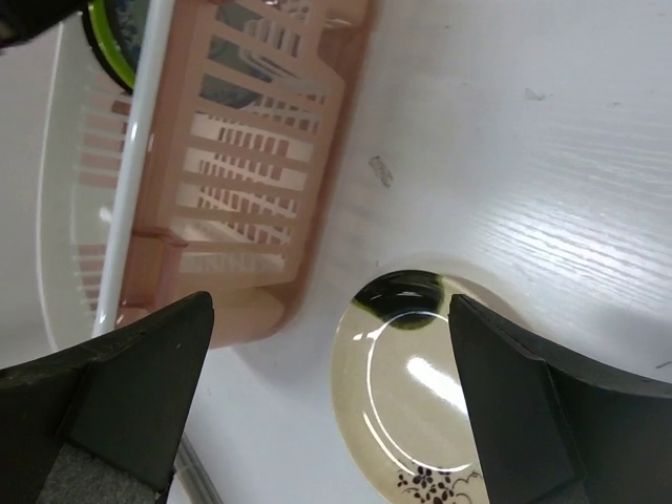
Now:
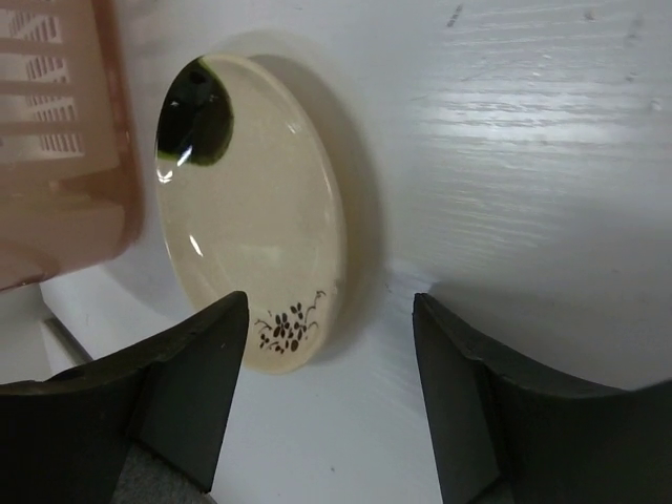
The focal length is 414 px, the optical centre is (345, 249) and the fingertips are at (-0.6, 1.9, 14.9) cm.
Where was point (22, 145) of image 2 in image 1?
[249, 260]
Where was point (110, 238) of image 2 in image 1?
[260, 325]
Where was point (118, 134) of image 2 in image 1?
[304, 254]
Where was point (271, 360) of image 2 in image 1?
[408, 503]
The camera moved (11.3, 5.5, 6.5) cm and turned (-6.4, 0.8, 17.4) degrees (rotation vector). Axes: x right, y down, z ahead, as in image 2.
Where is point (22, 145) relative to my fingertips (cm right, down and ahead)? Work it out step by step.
Match in image 1: (249, 260)
Lens distortion: small
With the camera's turn undone = (249, 260) rotated by (6.4, -0.8, -17.4) degrees = (244, 244)
Disparity in x = 244 − 22 = 222 px
Pixels from centre = 244 − 345 = -101 px
Depth = (focal length × move right − pixels from centre × move ahead) / disparity = (414 × 11.3 − (-101) × 6.5) / 222 = (4678.2 − (-656.5)) / 222 = 5334.7 / 222 = 24.0 cm
Right of the camera ≈ -19.0 cm
Down from the camera ≈ -6.1 cm
Offset = (right, down, depth) − fingertips = (-19.0, -6.1, 24.0) − (-0.6, 1.9, 14.9) = (-18.4, -8.0, 9.1) cm
Between the fingers? no
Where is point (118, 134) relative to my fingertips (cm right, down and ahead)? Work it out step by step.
Match in image 1: (304, 254)
Lens distortion: small
With the camera's turn undone = (304, 254) rotated by (6.4, -0.8, -17.4) degrees = (294, 221)
Disparity in x = 294 − 118 = 176 px
Pixels from centre = 294 − 345 = -51 px
Depth = (focal length × move right − pixels from centre × move ahead) / disparity = (414 × 11.3 − (-51) × 6.5) / 176 = (4678.2 − (-331.5)) / 176 = 5009.7 / 176 = 28.5 cm
Right of the camera ≈ -15.9 cm
Down from the camera ≈ -8.0 cm
Offset = (right, down, depth) − fingertips = (-15.9, -8.0, 28.5) − (-0.6, 1.9, 14.9) = (-15.3, -9.9, 13.6) cm
Between the fingers? no
